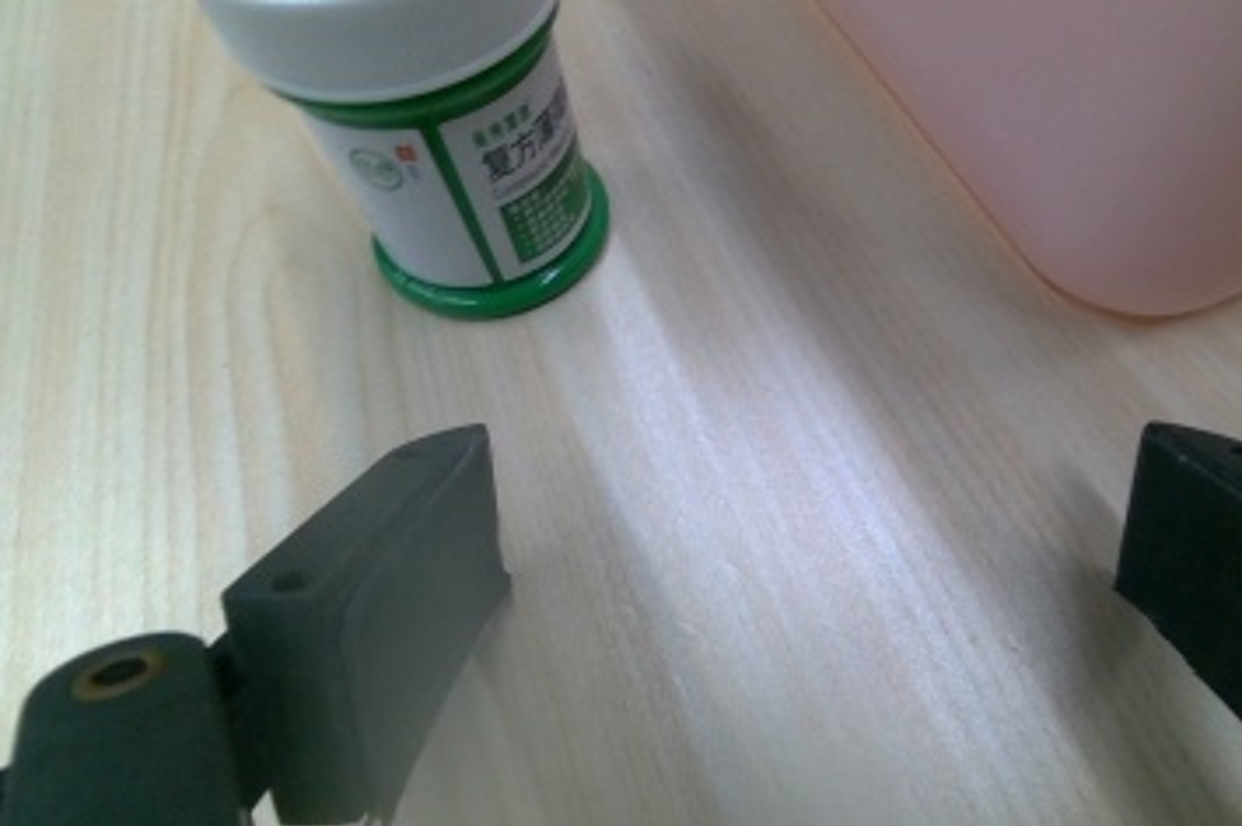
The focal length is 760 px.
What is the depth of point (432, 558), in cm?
7.1
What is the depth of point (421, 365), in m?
0.12
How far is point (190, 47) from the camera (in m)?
0.16
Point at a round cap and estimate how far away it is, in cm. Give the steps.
Position in the image: (330, 50)
Edge pixels: (229, 52), (512, 52)
Size in the image = 512 - 229 = 283 px
Real size ≈ 3.0 cm
Depth = focal length · real size / size in the image = 760 · 3.0 / 283 = 8.1 cm
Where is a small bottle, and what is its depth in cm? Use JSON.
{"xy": [425, 85], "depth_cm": 8.5}
